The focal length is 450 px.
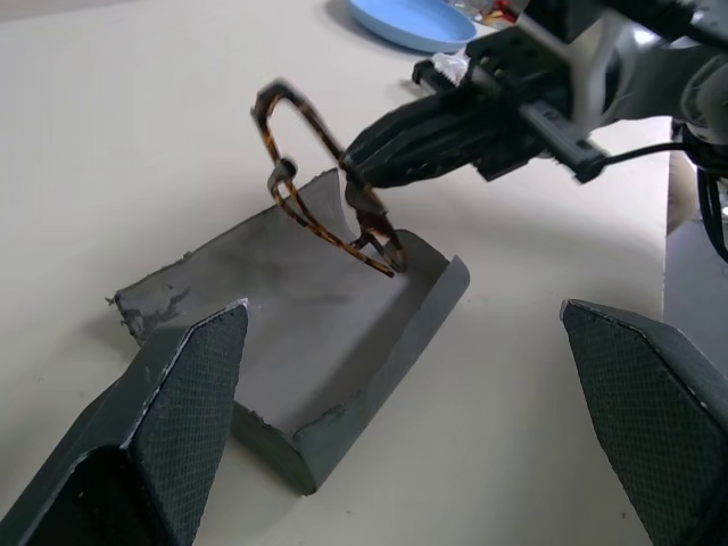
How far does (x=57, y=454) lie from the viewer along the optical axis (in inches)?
2.23

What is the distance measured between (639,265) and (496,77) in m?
0.26

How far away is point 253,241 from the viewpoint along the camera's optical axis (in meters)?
0.26

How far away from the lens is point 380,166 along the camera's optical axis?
0.633ft

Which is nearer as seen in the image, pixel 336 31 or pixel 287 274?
pixel 287 274

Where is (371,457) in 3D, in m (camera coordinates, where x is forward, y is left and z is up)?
(0.203, -0.003, -0.082)

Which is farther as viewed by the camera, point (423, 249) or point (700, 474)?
point (423, 249)

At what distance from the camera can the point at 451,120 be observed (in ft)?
0.66

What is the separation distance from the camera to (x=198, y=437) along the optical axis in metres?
0.07

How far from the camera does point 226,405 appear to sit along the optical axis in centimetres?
8.9

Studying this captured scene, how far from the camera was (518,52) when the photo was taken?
0.642 ft

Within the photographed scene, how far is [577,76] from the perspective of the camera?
19.5 centimetres

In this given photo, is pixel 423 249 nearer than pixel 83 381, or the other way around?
pixel 83 381

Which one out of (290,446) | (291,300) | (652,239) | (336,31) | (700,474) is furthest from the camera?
(336,31)

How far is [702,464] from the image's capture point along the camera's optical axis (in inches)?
2.39

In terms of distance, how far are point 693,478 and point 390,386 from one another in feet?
0.55

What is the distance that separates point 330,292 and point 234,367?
0.545 feet

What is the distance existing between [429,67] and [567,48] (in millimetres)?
64

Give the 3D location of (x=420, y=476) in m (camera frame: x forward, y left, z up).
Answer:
(0.202, -0.025, -0.091)

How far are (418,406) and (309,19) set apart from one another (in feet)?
1.71

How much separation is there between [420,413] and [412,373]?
23 mm

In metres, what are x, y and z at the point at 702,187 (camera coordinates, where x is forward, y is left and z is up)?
(0.308, -0.235, 0.062)

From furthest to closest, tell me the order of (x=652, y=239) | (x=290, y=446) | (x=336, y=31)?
(x=336, y=31), (x=652, y=239), (x=290, y=446)
